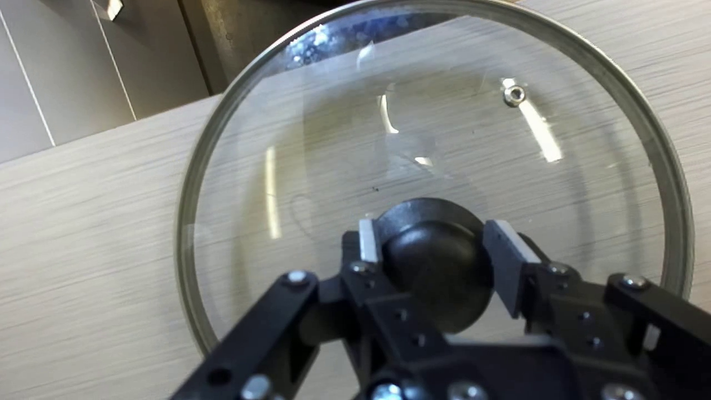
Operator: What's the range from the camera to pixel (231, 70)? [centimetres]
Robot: Looks like 120.2 cm.
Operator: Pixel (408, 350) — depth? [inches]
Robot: It's about 3.4 in away.
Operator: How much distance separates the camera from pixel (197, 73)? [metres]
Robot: Pixel (197, 73) sits about 1.047 m away.
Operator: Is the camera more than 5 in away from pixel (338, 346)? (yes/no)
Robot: Yes.
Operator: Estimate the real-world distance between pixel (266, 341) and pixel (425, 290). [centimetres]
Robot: Just about 7.5 cm.
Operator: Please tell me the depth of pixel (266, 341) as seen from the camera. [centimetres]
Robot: It's about 9.3 cm away.
